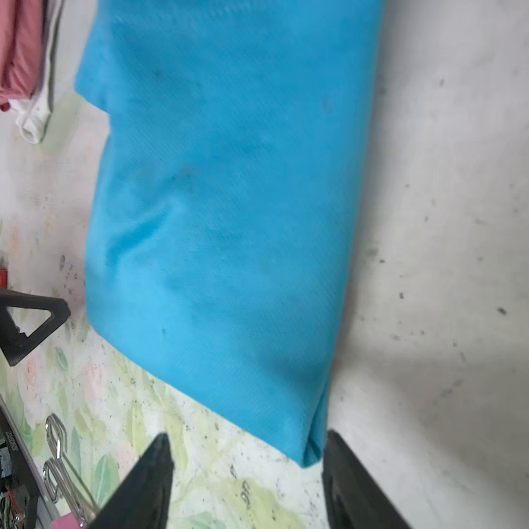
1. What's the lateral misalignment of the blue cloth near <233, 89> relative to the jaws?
0.7 cm left
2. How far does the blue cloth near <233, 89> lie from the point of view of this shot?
11.7 cm
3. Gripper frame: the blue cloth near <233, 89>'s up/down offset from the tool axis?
9.7 cm up
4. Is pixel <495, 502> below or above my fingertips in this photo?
below
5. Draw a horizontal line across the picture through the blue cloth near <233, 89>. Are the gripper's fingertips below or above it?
below
